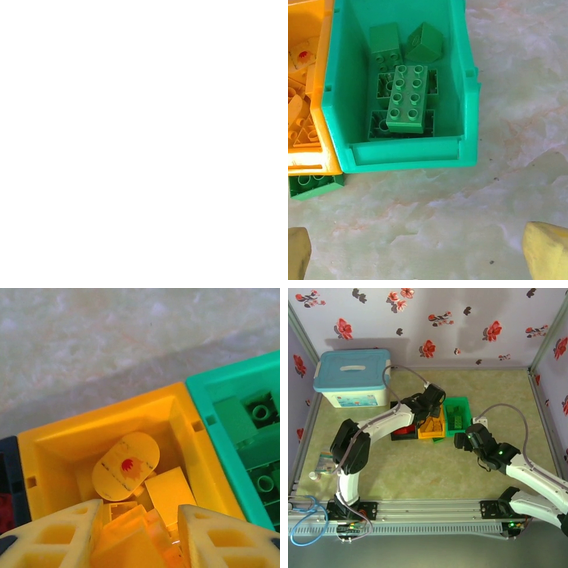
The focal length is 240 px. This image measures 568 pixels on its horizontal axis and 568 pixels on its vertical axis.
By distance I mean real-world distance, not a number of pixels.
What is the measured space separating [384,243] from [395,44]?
0.203m

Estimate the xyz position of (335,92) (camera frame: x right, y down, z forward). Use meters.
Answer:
(-0.075, -0.038, 0.191)

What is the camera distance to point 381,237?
0.221m

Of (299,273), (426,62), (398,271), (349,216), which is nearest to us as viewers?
(299,273)

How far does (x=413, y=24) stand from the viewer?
264 mm

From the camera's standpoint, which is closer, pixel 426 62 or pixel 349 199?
pixel 349 199

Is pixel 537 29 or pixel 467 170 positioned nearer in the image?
pixel 467 170

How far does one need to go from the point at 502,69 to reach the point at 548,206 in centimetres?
14.9

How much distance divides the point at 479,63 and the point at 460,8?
80 millimetres

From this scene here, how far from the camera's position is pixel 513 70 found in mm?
271

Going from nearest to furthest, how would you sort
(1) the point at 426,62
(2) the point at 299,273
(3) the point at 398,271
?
(2) the point at 299,273 < (3) the point at 398,271 < (1) the point at 426,62

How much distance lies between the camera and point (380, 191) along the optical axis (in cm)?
23.7

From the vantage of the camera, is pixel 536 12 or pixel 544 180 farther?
pixel 536 12

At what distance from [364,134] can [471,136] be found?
120 millimetres

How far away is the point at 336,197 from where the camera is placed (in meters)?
0.239

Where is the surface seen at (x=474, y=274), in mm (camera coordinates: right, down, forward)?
(39, 113, 203)

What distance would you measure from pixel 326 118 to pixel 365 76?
0.108 metres

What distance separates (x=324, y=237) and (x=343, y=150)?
0.095 metres

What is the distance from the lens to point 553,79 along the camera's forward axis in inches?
10.34

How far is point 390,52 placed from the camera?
258mm

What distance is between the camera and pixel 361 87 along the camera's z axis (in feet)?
0.850

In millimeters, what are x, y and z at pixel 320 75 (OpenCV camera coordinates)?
(-92, -55, 199)

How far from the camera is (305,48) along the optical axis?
0.893 ft
